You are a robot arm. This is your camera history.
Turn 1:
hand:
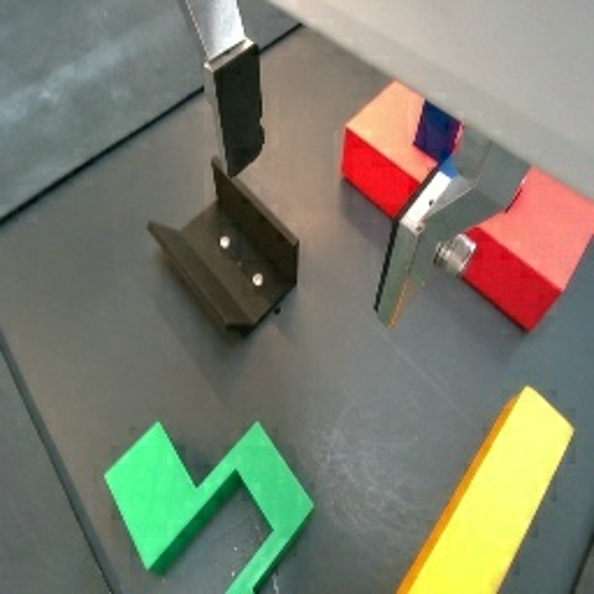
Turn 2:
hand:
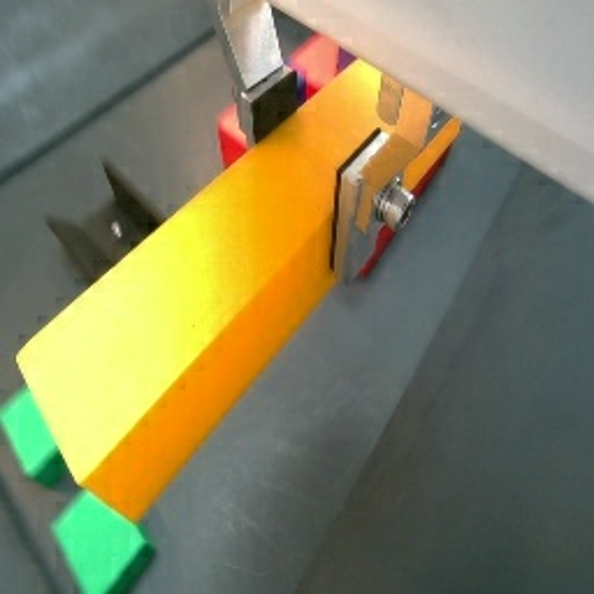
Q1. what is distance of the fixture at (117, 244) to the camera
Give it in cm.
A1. 43cm

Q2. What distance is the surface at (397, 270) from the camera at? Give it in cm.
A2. 42cm

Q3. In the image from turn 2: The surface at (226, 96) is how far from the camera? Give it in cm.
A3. 57cm

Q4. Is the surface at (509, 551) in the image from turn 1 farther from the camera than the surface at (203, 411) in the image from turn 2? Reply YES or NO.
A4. YES

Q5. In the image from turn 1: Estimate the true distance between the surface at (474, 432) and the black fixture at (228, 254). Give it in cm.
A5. 25cm

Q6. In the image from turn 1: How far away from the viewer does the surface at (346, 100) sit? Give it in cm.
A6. 49cm

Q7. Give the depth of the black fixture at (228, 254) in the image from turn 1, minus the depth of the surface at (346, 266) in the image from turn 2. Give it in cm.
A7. 23cm

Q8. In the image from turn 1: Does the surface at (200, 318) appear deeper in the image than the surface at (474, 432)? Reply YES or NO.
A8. YES

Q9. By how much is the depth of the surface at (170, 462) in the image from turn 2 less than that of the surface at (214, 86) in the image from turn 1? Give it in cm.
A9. 3cm

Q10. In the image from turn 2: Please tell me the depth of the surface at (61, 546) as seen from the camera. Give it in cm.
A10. 30cm

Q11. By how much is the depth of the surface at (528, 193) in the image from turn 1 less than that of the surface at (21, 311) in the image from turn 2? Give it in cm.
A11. 6cm

